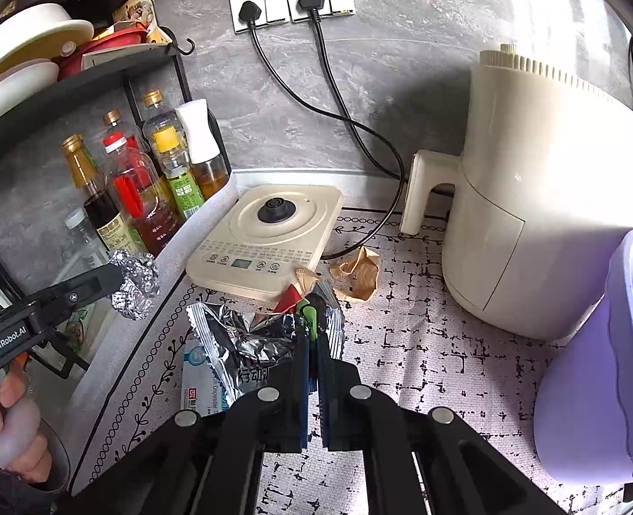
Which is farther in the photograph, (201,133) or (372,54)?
(201,133)

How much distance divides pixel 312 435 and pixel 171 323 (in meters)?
0.218

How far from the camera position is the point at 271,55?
0.308 m

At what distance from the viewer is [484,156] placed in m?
0.171

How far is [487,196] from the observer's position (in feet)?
0.586

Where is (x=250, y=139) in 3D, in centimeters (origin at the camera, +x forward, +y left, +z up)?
(42.2, 11.2, 20.5)

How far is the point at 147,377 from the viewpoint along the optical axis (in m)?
0.237

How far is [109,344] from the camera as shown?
241 mm

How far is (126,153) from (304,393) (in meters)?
0.379

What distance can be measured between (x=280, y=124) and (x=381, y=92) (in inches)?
6.58

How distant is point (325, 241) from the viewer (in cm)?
33.9

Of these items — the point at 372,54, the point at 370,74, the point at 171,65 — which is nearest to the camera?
the point at 372,54

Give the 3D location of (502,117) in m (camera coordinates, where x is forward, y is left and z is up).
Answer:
(0.135, -0.130, 0.100)

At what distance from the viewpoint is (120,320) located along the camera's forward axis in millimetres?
262

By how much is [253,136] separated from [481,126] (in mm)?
362

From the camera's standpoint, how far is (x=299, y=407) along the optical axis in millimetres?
74

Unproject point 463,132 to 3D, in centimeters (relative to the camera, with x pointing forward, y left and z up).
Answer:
(31.1, -21.0, 18.1)

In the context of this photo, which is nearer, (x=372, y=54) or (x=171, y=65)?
(x=372, y=54)

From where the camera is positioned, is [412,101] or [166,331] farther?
[412,101]

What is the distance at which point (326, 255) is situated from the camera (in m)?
0.335

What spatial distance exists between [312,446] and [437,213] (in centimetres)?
36.2

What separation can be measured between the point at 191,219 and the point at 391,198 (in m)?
0.319

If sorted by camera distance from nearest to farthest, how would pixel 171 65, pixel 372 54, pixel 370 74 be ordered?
pixel 372 54 → pixel 370 74 → pixel 171 65
